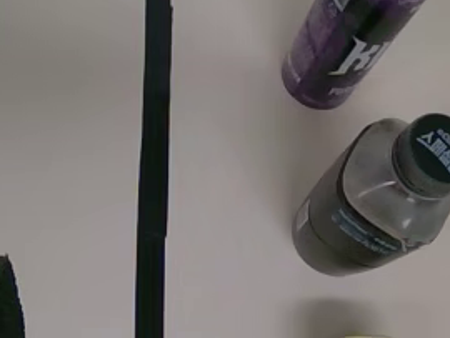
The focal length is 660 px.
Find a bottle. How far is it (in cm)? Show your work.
Location: (382, 202)
Edge pixels: (339, 156), (435, 236)
Apparent size = sqrt((435 - 339)**2 + (236 - 156)**2) = 125 px
Real size ~ 6.9 cm
Depth = focal length * real size / apparent size = 660 * 6.9 / 125 = 36.4 cm
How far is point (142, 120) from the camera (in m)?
0.46
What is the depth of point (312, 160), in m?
0.49
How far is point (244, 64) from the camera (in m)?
0.49
